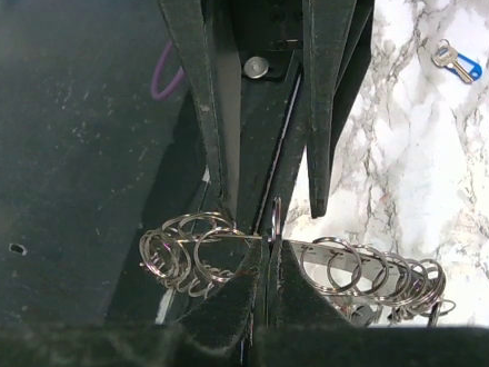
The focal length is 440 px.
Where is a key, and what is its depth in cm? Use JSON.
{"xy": [446, 57], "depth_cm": 46.6}
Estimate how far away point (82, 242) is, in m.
0.47
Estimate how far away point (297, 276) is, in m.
0.11
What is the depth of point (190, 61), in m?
0.13
